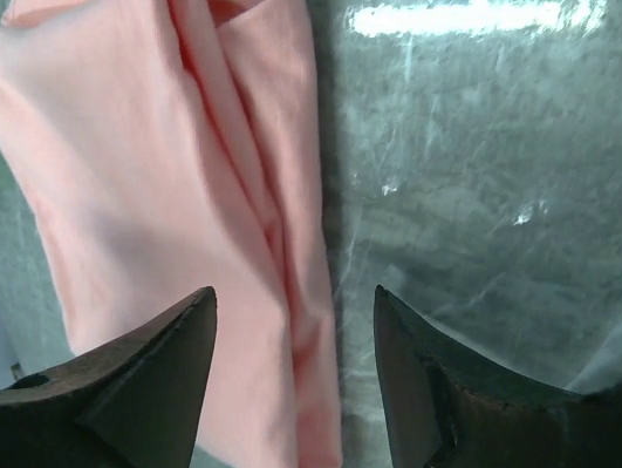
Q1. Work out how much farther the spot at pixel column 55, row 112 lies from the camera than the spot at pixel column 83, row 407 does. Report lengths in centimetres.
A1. 13.6 centimetres

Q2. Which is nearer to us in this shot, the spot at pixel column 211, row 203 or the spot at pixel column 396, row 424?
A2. the spot at pixel column 396, row 424

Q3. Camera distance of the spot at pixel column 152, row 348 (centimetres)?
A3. 9.3 centimetres

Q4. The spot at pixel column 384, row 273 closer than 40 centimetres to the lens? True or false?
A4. true

